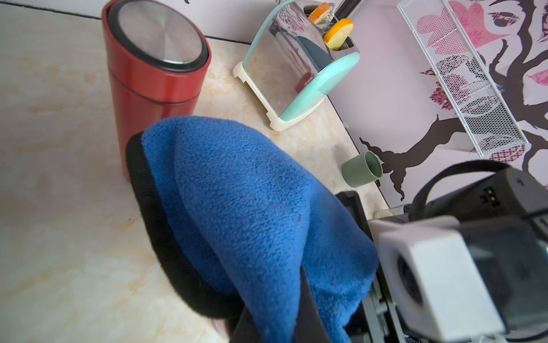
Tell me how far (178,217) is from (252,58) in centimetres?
40.3

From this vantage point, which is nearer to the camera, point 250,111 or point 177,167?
point 177,167

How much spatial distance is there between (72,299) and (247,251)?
0.883ft

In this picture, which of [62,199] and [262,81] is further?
[262,81]

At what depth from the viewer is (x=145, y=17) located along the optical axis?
4.84 inches

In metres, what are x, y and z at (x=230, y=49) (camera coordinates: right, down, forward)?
(-0.117, -0.274, 0.488)

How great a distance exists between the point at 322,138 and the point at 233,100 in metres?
0.28

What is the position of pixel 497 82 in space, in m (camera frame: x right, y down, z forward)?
(0.523, -0.181, 0.452)

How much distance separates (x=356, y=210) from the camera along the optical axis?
0.15m

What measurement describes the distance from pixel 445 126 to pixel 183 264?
2.311 feet

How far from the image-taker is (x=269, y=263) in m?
0.07

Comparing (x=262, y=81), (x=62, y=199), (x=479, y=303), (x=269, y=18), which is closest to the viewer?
(x=479, y=303)

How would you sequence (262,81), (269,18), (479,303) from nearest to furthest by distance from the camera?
(479,303)
(269,18)
(262,81)

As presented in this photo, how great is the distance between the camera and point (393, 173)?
0.66 meters

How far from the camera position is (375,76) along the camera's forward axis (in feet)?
2.07

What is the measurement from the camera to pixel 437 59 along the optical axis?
0.51 metres

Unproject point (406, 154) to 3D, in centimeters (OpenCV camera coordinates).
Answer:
(42.3, -3.0, 62.2)

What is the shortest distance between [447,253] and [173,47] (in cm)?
17.3

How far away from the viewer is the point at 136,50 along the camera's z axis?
114 mm

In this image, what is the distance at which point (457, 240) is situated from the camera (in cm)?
6.6

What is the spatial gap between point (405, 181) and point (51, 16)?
89.1 centimetres

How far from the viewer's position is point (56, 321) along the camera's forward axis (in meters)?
0.19

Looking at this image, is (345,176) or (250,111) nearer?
(250,111)
